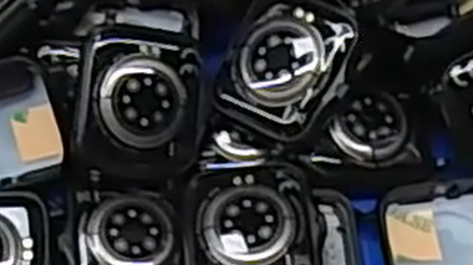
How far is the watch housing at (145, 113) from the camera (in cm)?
27.4
